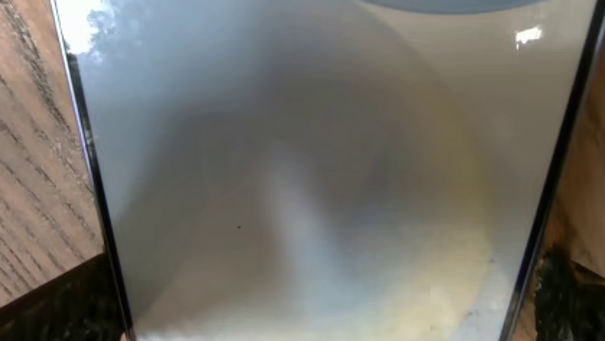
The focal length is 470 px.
In the gripper's own coordinates, how far up or down is the phone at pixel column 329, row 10 from its approach axis? I need it in millimeters. Format: JSON Count down as positive.
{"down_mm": -55}
